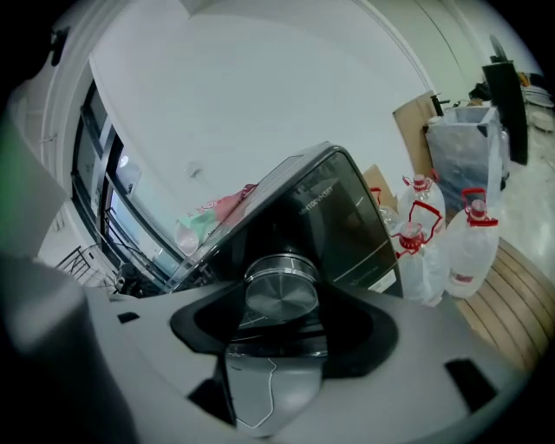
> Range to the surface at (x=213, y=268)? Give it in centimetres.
approx. 10.3 cm
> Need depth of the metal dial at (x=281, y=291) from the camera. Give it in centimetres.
approx. 8.8 cm
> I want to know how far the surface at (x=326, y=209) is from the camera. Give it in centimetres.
approx. 8.7 cm
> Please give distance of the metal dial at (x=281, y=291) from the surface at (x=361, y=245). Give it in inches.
approx. 2.9 in
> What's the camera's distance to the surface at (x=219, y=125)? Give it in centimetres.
approx. 65.2 cm
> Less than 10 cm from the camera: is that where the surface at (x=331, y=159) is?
yep
